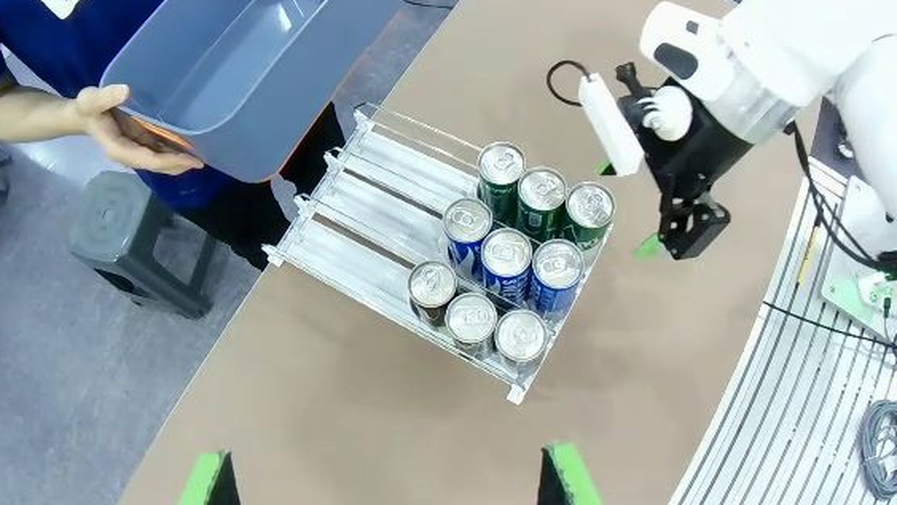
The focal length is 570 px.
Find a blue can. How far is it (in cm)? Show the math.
Location: (505, 247)
Endpoints: (483, 266), (529, 266)
Span in pixels = 529 - 483 = 46 px
Real span ≈ 4.6 cm
Distance from the camera = focal length * real span / span in pixels = 570 * 4.6 / 46 = 57.0 cm
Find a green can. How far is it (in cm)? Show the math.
Location: (540, 187)
Endpoints: (519, 204), (563, 206)
Span in pixels = sqrt((563 - 519)^2 + (206 - 204)^2) = 44 px
Real span ≈ 4.6 cm
Distance from the camera = focal length * real span / span in pixels = 570 * 4.6 / 44 = 59.6 cm
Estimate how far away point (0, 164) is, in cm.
213.5
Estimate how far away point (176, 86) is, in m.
0.566
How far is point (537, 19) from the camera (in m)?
0.808
